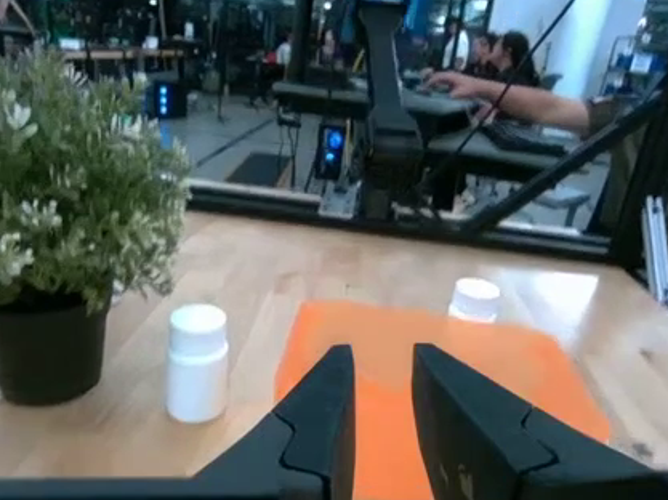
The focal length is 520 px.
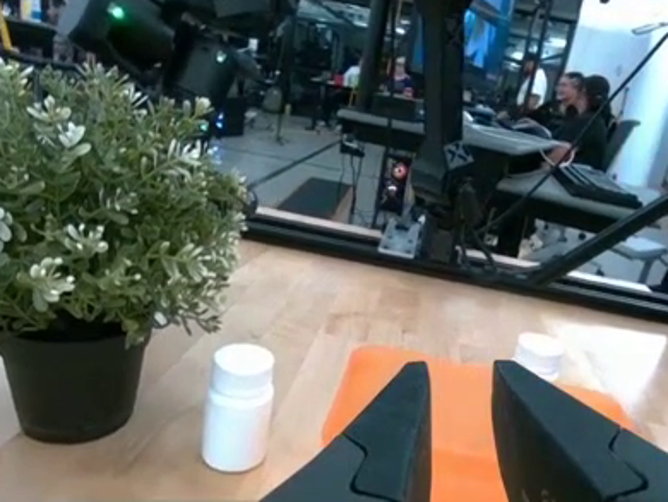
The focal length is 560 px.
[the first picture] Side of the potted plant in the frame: left.
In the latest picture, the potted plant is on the left.
